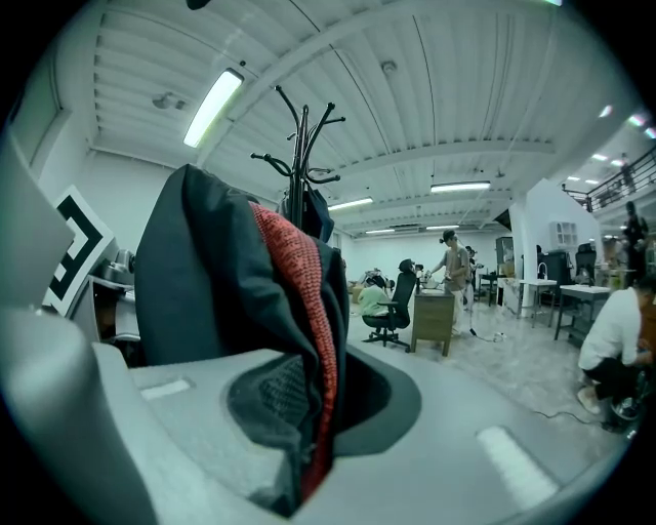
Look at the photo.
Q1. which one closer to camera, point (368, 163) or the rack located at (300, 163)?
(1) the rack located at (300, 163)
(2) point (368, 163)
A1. 1

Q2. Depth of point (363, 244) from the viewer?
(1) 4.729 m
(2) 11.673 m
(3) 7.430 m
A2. 1

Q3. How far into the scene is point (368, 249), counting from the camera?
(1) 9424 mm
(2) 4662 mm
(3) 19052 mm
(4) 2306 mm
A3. 2

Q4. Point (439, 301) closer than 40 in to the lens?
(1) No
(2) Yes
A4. 1

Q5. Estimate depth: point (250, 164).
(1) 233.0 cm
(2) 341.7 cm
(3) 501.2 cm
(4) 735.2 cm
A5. 1

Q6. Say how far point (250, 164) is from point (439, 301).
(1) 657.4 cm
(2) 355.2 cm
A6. 2

